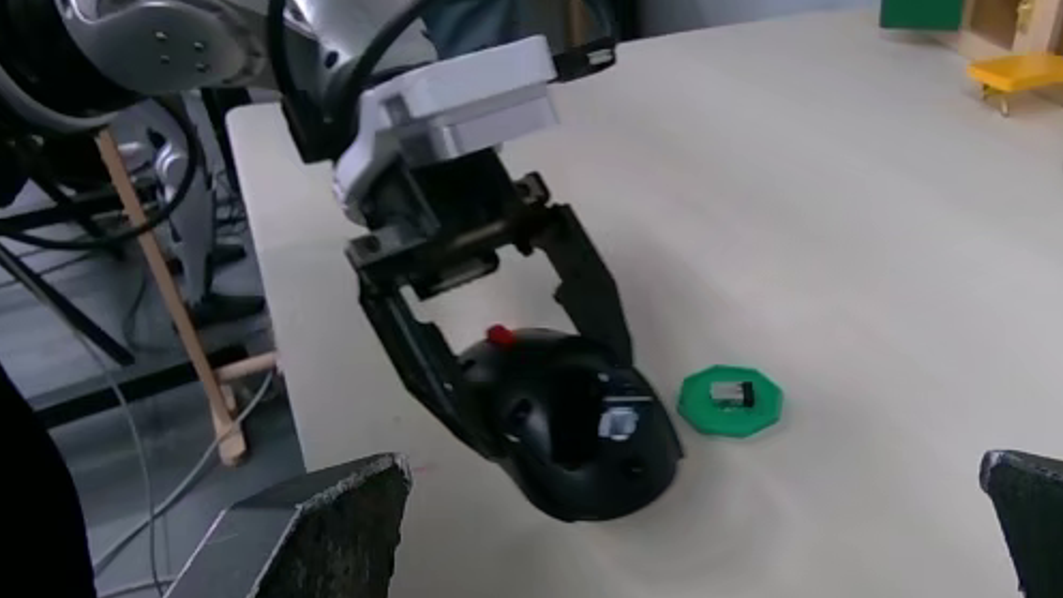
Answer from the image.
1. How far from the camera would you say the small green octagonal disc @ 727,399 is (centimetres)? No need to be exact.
around 37cm
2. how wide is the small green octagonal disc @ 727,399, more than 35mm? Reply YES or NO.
YES
